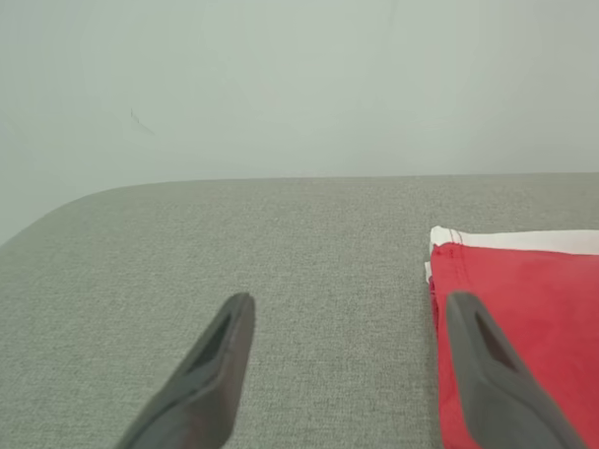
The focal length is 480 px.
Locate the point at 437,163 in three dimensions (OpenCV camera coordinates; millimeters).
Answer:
(179, -78, 618)

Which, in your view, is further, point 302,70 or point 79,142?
point 79,142

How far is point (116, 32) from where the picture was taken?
61.8 centimetres

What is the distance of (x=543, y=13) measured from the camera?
1.745 ft

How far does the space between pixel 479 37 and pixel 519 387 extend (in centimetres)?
56.0

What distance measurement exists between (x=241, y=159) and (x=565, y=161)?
0.416m

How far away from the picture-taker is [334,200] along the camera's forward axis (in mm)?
408

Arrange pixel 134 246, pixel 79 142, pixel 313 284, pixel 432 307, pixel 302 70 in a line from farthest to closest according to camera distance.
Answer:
1. pixel 79 142
2. pixel 302 70
3. pixel 134 246
4. pixel 313 284
5. pixel 432 307

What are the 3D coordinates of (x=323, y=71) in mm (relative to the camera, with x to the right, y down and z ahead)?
(30, -181, 599)

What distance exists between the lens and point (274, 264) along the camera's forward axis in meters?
0.320

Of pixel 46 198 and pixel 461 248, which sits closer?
pixel 461 248

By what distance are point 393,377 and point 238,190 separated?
282 mm

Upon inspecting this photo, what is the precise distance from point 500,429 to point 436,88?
1.839 feet

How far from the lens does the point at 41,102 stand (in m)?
0.669

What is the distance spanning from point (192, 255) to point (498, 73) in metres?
0.426

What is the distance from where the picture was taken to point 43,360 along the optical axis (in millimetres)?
272

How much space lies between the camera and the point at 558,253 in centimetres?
26.0

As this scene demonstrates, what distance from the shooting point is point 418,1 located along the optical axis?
1.809 feet

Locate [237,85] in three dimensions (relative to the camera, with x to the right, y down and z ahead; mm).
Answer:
(-74, -169, 622)

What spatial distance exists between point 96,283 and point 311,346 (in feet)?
0.568

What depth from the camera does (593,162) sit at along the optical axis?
581 mm

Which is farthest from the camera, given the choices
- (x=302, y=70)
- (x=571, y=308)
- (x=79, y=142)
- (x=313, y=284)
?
(x=79, y=142)

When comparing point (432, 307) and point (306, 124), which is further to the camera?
point (306, 124)
